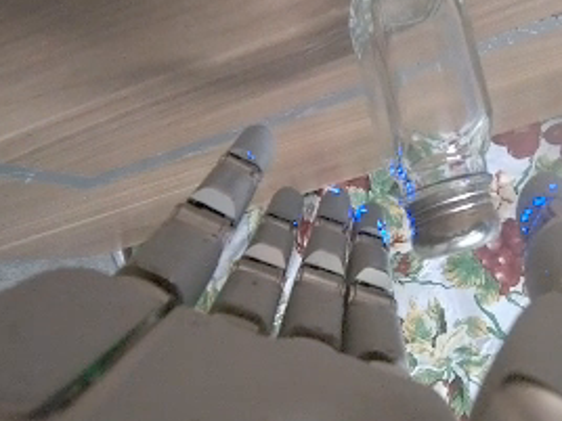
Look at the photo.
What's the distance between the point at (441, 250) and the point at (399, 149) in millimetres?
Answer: They're about 36 mm apart.
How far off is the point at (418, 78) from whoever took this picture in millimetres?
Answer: About 159 mm.
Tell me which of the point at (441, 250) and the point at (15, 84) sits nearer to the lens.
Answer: It's the point at (441, 250).
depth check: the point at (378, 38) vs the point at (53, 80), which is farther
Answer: The point at (53, 80) is deeper.
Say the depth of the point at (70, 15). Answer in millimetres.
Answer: The camera is 172 mm from the point at (70, 15).
